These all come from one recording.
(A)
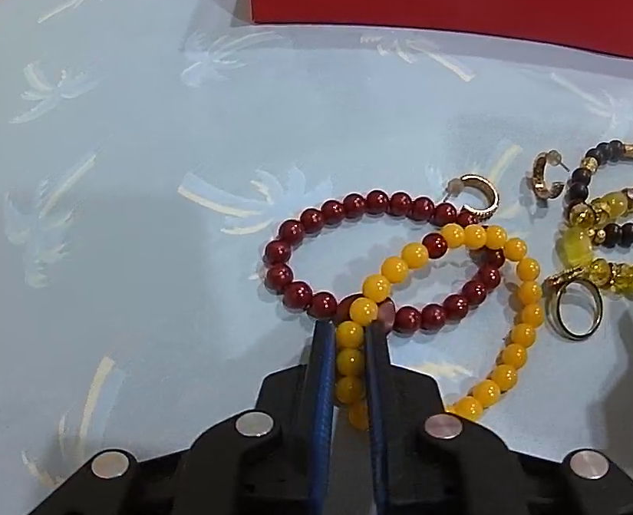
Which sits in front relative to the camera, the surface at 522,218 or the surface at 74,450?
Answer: Checking the surface at 522,218 against the surface at 74,450, the one with less depth is the surface at 74,450.
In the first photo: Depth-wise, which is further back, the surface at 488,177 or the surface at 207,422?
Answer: Given the surface at 488,177 and the surface at 207,422, the farther one from the lens is the surface at 488,177.
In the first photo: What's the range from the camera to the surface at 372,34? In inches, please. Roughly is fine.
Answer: The distance from the camera to the surface at 372,34 is 8 inches.
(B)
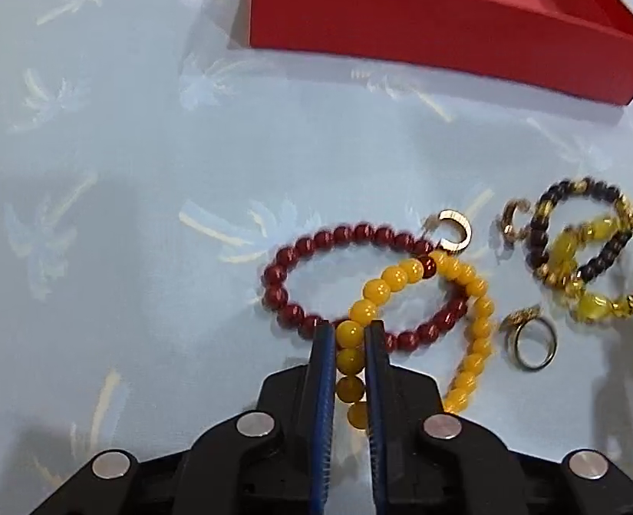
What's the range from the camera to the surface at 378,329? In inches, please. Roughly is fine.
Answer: The distance between the camera and the surface at 378,329 comes out to 5 inches.
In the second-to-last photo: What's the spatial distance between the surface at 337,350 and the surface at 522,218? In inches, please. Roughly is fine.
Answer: As the crow flies, the surface at 337,350 to the surface at 522,218 is 3 inches.
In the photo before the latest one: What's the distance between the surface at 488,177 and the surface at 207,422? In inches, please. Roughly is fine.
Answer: distance from the surface at 488,177 to the surface at 207,422 is roughly 5 inches
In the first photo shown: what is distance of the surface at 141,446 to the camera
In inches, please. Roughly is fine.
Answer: From the look of it, the surface at 141,446 is 4 inches from the camera.
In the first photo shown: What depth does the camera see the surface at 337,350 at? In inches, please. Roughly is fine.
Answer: The distance between the lens and the surface at 337,350 is 5 inches.
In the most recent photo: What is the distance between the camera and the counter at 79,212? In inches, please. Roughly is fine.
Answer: The distance between the lens and the counter at 79,212 is 6 inches.
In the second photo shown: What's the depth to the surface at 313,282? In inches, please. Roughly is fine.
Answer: The range from the camera to the surface at 313,282 is 6 inches.
